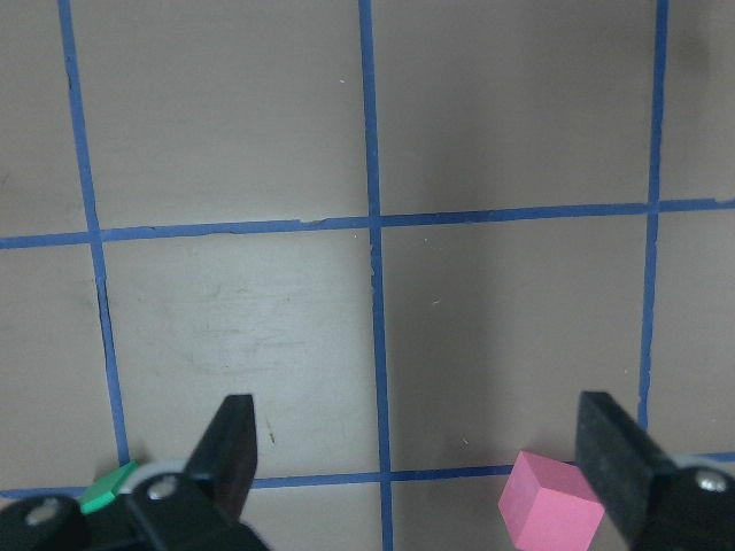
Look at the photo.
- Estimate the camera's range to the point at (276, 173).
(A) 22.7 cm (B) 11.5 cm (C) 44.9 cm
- (C) 44.9 cm
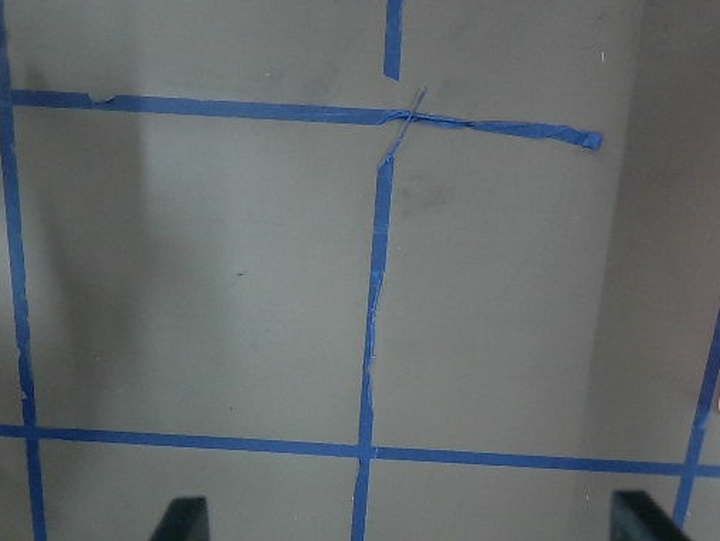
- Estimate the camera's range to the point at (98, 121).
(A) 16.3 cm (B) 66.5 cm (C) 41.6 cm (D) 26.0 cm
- (C) 41.6 cm
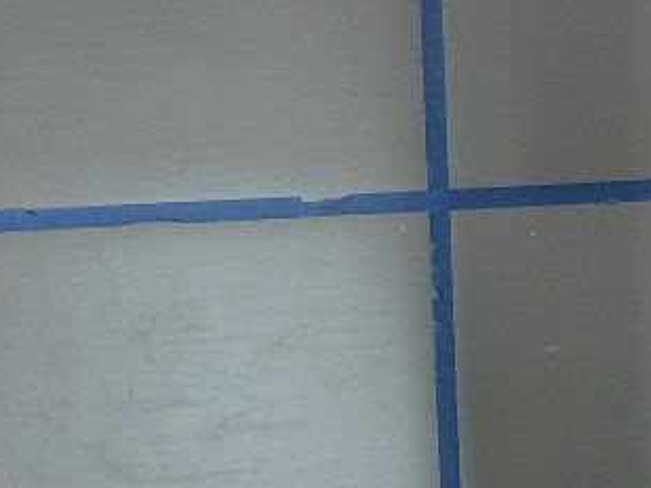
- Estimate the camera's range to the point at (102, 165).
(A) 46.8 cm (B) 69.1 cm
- (A) 46.8 cm
